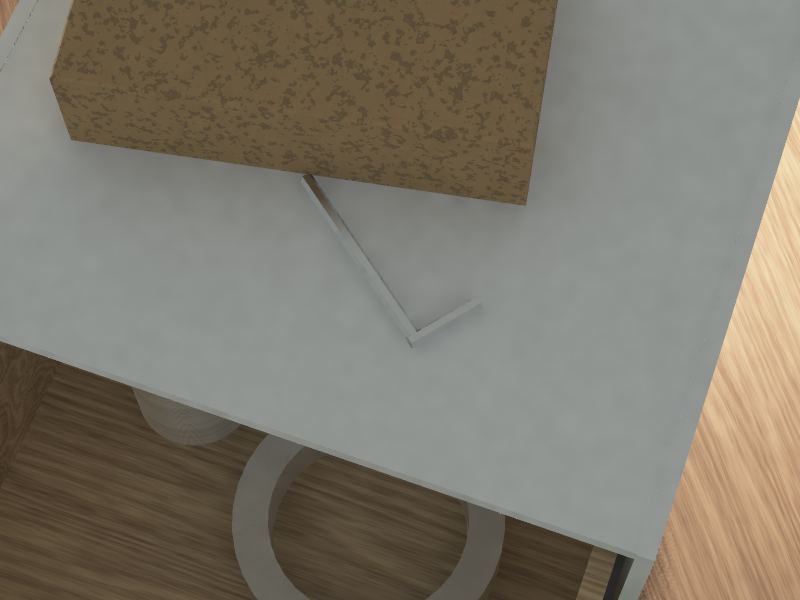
### Is the camera closer to point (101, 434) than to point (443, 209)?
No

### is the camera less than 130 centimetres away from point (147, 181)
Yes

### Could you estimate how far point (352, 467) is from the camera? No need to be exact.
Depth: 70 centimetres.

### From point (443, 209), how far is point (101, 434)? No need to be exact.
Looks like 20 centimetres.

### From this vantage point, how far off is point (21, 354)? No need to be exact.
The depth is 67 centimetres.

### what is distance of point (26, 315) to the camera
No need to be exact.
About 57 centimetres.

